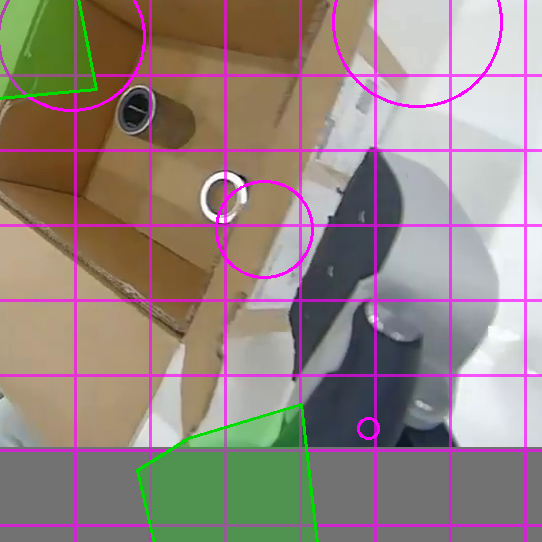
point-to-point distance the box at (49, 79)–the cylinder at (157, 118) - 129 millimeters
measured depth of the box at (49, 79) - 468 millimeters
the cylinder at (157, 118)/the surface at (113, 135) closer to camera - The cylinder at (157, 118)
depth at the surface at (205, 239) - 497 millimeters
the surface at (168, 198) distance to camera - 522 millimeters
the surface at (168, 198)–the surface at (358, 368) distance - 462 millimeters
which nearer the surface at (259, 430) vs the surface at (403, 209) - The surface at (403, 209)
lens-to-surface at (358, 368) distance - 79 millimeters
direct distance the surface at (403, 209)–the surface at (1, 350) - 379 millimeters
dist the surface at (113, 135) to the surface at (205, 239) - 185 millimeters
